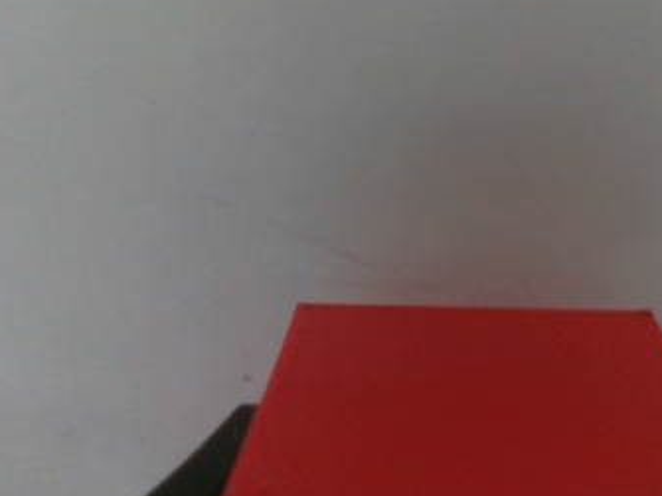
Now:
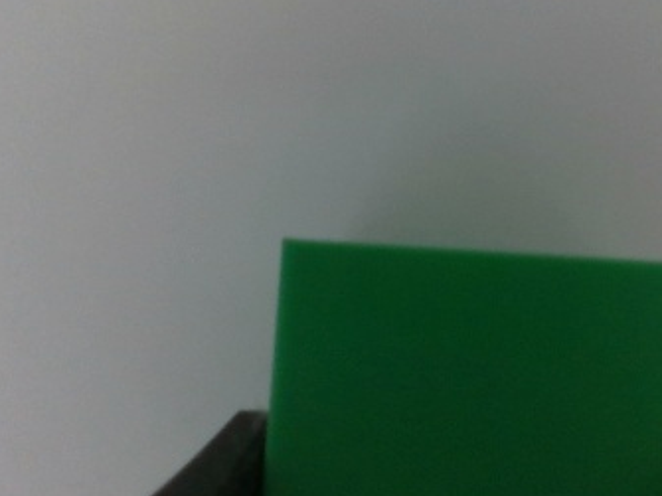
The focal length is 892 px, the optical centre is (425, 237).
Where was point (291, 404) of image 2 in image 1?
moved
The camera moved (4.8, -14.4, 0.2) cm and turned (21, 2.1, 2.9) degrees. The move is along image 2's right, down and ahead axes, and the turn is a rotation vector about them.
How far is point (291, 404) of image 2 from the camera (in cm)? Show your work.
Same point in image 1: it moved, so can't triangulate
Estimated depth ≈ 10.5 cm
